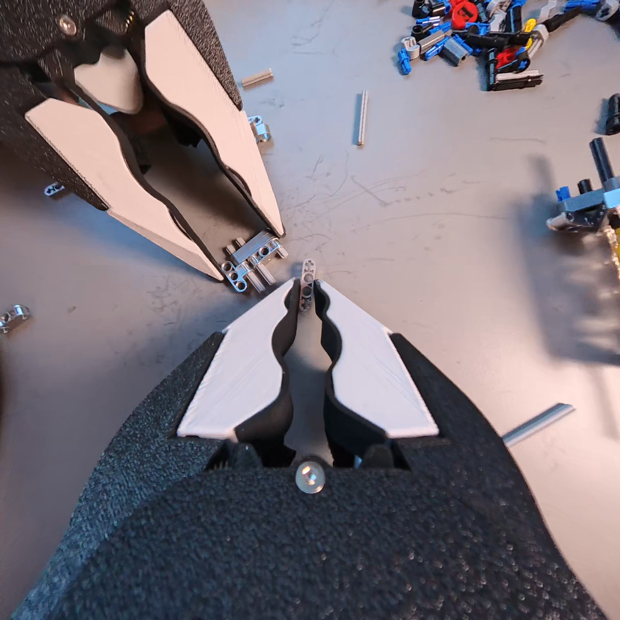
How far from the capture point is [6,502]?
160 millimetres

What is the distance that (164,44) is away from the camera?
0.11m

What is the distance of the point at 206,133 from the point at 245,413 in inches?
5.11

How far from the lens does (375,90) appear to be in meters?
0.18

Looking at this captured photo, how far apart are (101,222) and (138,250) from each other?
0.131 feet

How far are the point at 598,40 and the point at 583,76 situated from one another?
28 millimetres

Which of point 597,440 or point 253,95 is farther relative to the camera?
point 253,95

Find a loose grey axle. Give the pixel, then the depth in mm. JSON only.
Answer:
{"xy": [362, 117], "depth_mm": 169}

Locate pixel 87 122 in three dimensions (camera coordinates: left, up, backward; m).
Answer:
(0.095, 0.080, -0.111)

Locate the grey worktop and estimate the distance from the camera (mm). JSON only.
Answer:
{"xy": [436, 268], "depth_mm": 150}

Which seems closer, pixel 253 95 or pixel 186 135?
pixel 186 135

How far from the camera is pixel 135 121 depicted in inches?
6.39

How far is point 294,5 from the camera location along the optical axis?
7.89 inches

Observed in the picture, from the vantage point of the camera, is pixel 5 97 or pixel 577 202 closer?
pixel 5 97

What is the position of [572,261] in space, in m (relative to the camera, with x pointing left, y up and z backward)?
(-0.142, 0.026, -0.140)

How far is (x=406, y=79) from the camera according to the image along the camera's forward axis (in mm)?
175

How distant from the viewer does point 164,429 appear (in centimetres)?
6.4

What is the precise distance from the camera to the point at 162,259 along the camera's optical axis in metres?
0.18

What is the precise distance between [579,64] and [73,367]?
0.37 metres
